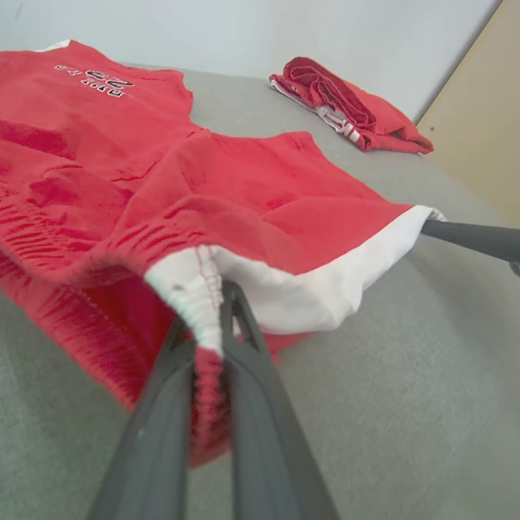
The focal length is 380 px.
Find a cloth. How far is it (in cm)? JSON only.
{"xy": [356, 113], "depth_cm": 45.1}
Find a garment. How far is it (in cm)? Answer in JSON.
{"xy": [29, 157], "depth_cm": 19.2}
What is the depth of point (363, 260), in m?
0.24
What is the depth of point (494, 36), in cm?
112.6
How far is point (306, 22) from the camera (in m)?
0.73
